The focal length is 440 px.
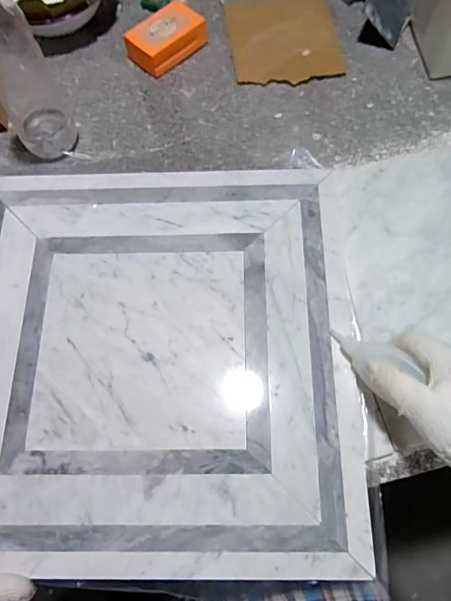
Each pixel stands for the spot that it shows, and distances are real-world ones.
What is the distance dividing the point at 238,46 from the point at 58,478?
0.564 m

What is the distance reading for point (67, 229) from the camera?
0.484 meters

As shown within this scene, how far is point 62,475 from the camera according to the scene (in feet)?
1.243

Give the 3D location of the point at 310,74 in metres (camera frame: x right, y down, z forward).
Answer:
(0.109, -0.289, 0.590)

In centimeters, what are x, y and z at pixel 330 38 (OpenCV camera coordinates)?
(13.9, -34.2, 60.7)

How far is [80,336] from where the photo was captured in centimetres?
43.1

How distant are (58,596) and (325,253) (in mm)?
1094

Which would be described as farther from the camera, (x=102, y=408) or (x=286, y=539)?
(x=102, y=408)

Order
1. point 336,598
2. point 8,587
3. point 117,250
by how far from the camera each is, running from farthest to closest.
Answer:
point 117,250, point 336,598, point 8,587

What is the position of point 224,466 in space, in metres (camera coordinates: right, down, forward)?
(-0.001, 0.144, 0.375)

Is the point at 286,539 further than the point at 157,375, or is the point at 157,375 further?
the point at 157,375

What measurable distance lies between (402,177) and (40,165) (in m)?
0.424

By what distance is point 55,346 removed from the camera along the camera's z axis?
1.404ft

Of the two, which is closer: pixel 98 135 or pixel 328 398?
pixel 328 398

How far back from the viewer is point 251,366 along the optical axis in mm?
411

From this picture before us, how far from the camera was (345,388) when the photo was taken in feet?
1.313

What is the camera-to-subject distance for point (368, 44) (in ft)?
2.030

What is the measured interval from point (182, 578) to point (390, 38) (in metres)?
0.670

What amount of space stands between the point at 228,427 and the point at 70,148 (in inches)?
15.46

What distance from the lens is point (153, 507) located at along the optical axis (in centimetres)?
36.4

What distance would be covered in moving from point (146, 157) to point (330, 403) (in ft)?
1.185

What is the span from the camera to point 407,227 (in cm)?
47.8

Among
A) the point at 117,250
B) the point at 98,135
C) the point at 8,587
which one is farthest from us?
the point at 98,135
